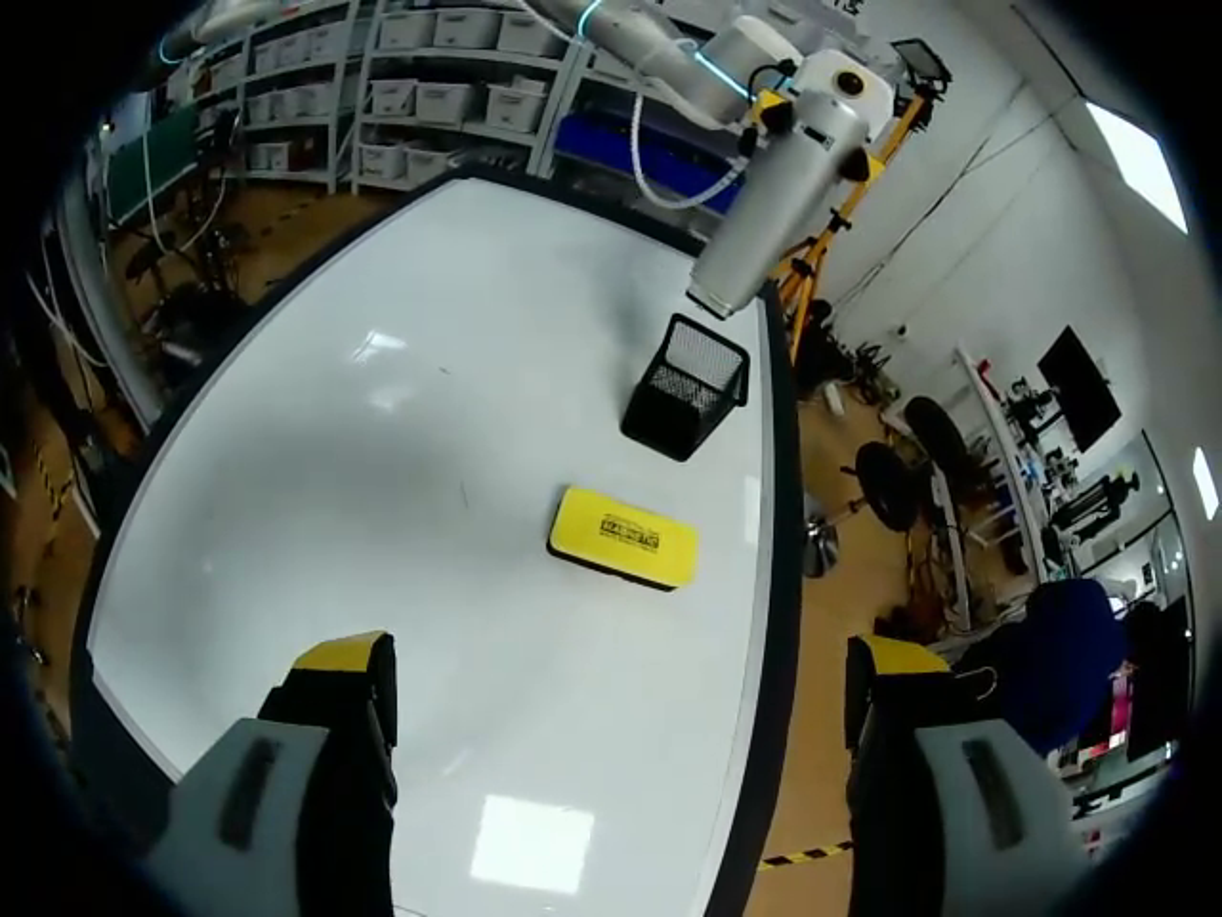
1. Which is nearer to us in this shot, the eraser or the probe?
The probe
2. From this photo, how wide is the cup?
2.9 inches
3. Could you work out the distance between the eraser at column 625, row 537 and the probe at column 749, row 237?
9.0 inches
